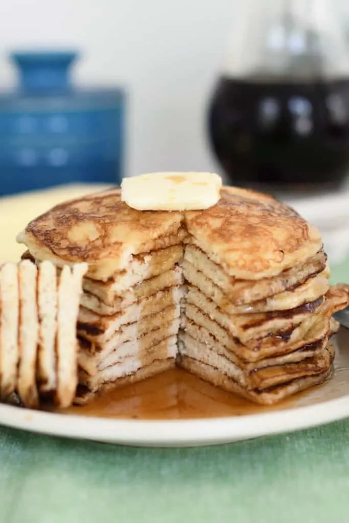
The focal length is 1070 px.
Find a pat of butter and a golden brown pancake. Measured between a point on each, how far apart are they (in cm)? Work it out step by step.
Pat of butter: at (171, 191), depth ≈ 40.9 cm
Golden brown pancake: at (214, 229), depth ≈ 39.9 cm
Offset across the image ≈ 2.2 cm
Depth offset = 40.9 − 39.9 = 1.0 cm
Straight-line distance = √(offset across the image² + depth offset²) = √(2.2² + 1.0²) = 2.4 cm
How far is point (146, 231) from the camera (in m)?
0.397
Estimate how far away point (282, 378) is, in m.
0.386
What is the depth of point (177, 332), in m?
0.426
